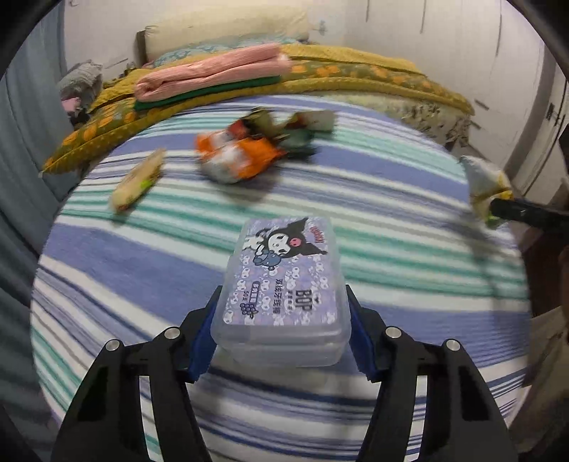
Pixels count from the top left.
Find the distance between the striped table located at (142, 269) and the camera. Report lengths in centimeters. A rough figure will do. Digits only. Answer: 15
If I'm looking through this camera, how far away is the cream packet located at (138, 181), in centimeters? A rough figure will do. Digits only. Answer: 19
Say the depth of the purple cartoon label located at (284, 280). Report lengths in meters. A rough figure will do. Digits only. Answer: 0.10
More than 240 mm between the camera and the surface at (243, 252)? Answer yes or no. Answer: No
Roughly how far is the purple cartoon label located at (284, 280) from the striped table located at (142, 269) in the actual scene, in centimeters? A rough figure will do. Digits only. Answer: 13
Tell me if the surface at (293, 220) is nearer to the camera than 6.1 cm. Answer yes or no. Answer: No
